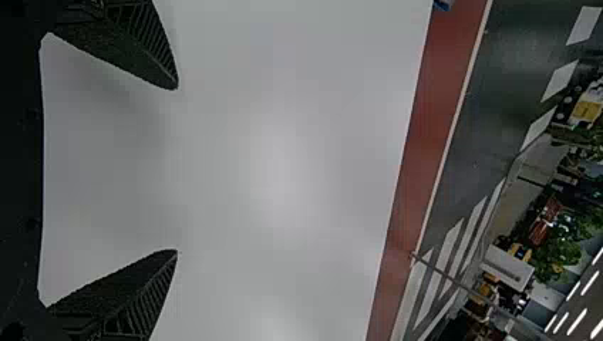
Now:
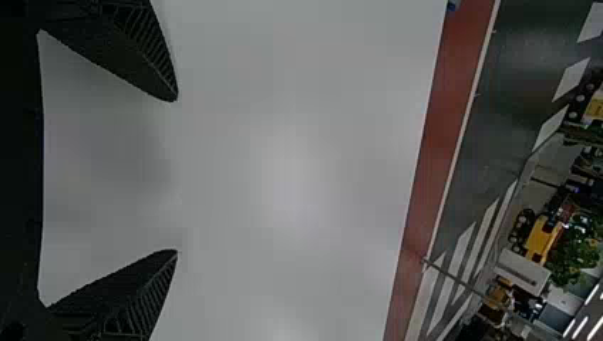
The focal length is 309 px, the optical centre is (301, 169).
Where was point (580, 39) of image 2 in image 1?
[570, 42]
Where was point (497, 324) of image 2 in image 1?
[481, 319]
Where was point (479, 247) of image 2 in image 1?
[467, 244]
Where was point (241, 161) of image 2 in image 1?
[235, 150]
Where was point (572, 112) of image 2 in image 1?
[559, 114]
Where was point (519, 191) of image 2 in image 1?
[506, 189]
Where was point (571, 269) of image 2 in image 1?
[553, 266]
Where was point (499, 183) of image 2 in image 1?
[488, 182]
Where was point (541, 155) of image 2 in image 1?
[528, 155]
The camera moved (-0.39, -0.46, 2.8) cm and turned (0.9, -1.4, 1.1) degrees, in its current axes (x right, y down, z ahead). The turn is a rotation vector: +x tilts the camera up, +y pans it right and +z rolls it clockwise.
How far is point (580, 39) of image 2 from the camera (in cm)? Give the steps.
Match in image 1: (570, 42)
Lens distortion: small
Without the rotation = (570, 42) rotated by (-0.9, 1.4, -1.1) degrees = (579, 40)
Disparity in x = 579 - 580 = -1 px, too small to triangulate
Estimated depth ≈ 480.2 cm
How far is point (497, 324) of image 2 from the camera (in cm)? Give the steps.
Match in image 1: (481, 319)
Lens distortion: small
Without the rotation = (481, 319) rotated by (-0.9, 1.4, -1.1) degrees = (496, 324)
Disparity in x = 496 - 497 = -1 px, too small to triangulate
Estimated depth ≈ 726.6 cm
